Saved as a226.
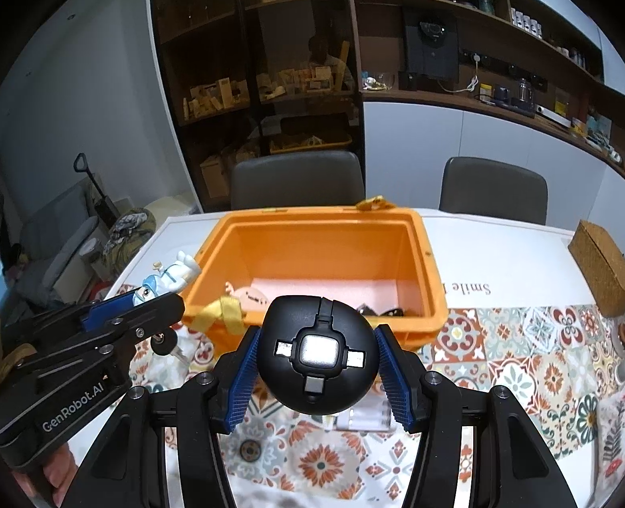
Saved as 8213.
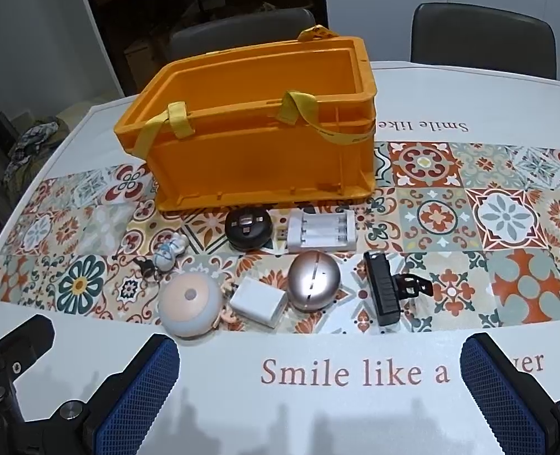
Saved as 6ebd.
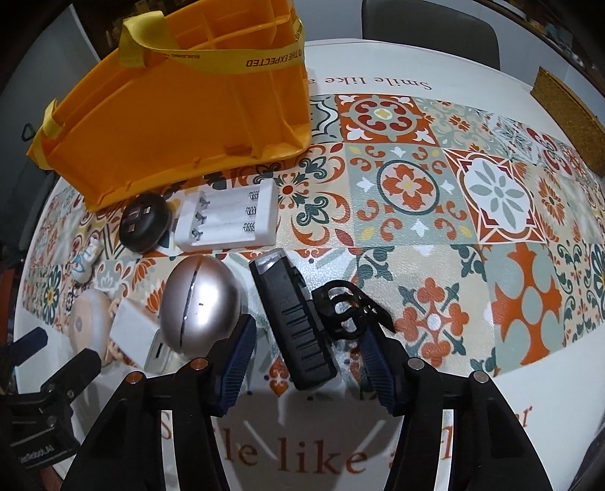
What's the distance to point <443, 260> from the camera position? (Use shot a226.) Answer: 43.7 cm
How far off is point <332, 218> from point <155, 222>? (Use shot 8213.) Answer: 24.3 cm
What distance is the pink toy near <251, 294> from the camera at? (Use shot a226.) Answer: 35.1 cm
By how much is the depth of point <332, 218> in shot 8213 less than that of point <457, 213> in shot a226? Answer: 16.2 cm
